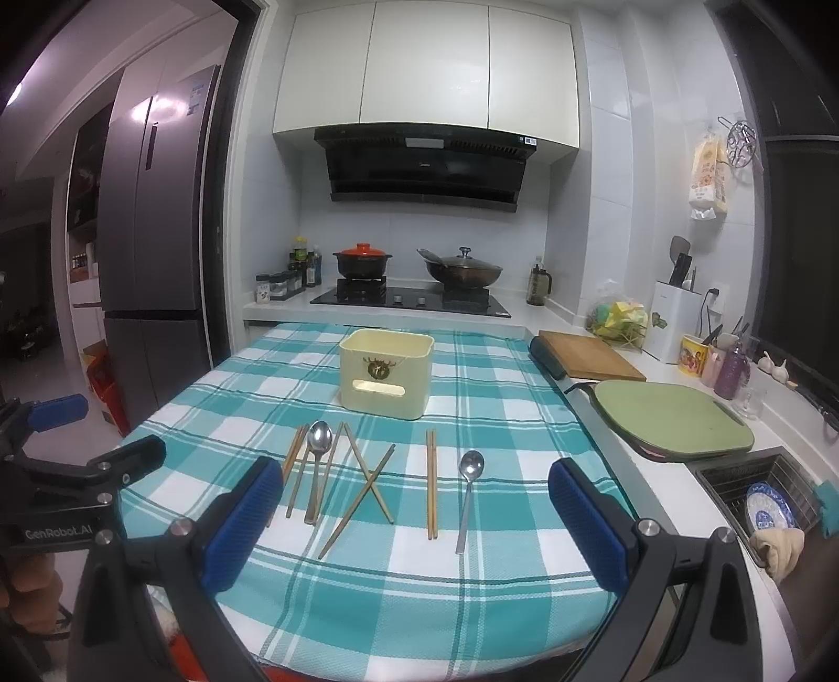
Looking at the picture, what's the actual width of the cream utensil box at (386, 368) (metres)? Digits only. 0.163
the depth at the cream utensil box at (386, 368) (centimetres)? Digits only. 54.8
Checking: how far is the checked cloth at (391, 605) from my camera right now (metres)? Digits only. 0.250
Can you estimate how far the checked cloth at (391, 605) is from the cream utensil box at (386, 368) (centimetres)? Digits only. 37.6
